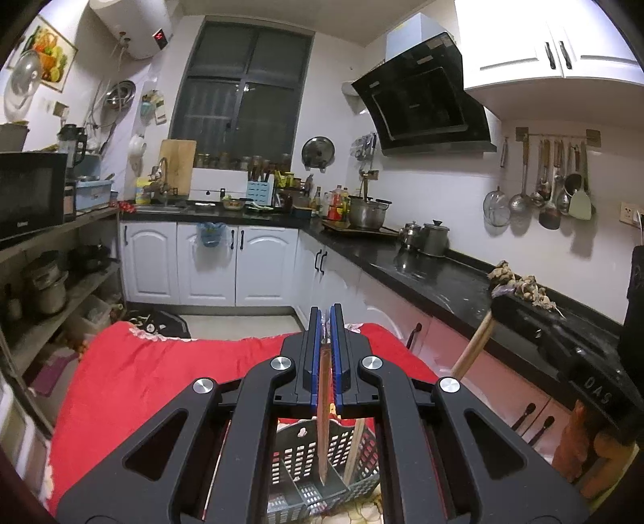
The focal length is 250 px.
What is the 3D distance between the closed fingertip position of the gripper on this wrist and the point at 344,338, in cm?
4.0

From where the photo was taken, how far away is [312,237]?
1.423 m

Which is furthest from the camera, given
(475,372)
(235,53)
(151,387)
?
(235,53)

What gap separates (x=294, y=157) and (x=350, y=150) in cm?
51.6

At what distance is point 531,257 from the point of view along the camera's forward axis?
28.89 inches

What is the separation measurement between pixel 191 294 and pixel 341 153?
68.29 inches

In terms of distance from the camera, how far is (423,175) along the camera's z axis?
134.6 centimetres

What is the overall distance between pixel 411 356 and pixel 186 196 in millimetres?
1974

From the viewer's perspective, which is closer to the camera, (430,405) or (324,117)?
(430,405)

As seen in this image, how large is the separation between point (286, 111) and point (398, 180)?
49.71 inches

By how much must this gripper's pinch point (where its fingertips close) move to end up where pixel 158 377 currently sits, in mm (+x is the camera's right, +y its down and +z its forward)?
(-323, 204, 239)

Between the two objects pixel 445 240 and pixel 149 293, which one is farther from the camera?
pixel 149 293

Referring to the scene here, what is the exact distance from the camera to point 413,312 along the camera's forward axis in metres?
0.663

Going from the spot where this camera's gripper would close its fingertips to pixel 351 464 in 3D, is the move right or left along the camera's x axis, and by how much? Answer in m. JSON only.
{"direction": "right", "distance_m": 0.039}

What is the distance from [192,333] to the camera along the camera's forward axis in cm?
138.5

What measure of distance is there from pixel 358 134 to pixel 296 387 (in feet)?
7.667

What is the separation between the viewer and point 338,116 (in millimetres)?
2058

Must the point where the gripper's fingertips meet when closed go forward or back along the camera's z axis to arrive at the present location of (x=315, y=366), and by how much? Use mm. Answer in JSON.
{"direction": "back", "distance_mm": 50}

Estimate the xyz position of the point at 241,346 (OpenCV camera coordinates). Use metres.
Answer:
(-0.189, 0.213, 0.538)

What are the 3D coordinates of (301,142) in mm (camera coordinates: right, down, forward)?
(-181, -1003, 2028)

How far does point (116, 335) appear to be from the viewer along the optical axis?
413 millimetres

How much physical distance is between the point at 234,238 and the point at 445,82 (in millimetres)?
1497

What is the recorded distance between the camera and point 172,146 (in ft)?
5.339

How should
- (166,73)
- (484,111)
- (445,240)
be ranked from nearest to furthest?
1. (484,111)
2. (445,240)
3. (166,73)

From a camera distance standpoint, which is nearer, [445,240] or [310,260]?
[445,240]

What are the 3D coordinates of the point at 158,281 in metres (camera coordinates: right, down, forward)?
(-1.103, 0.169, 1.413)

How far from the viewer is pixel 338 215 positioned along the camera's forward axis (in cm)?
183.6
